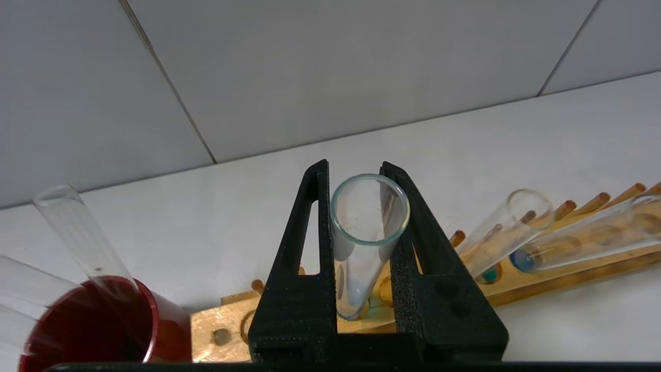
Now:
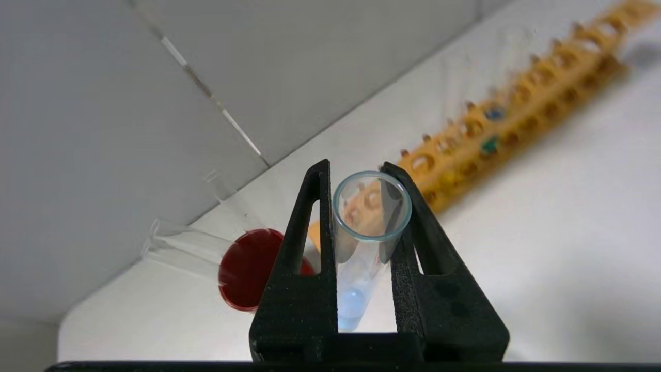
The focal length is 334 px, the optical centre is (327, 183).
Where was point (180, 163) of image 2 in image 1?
[89, 118]
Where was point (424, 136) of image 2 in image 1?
hidden
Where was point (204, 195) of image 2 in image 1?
[119, 166]
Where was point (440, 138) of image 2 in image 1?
hidden
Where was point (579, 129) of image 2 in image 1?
[615, 310]
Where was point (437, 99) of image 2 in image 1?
[457, 176]
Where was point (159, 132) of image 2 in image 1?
[61, 68]
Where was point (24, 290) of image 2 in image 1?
out of view
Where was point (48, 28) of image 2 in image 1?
out of view
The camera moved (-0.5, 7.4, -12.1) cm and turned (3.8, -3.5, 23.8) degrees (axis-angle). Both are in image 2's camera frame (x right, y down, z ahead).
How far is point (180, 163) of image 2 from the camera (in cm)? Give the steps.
Same point in image 1: (89, 118)
Lens distortion: small
Without the rotation = (89, 118) rotated by (-3.8, 3.5, -23.8) degrees = (117, 235)
Shift in y = 235 - 163 = 72 px
Pixels from centre = 235 - 183 = 52 px
Depth = (focal length * move down - pixels from centre * move ahead) / shift = (334 * 7.4 - 52 * (-12.1)) / 72 = (2471.6 - (-629.2)) / 72 = 3100.8 / 72 = 43.1 cm
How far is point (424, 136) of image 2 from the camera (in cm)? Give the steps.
Same point in image 1: hidden, so can't triangulate
Estimated depth: about 44.4 cm
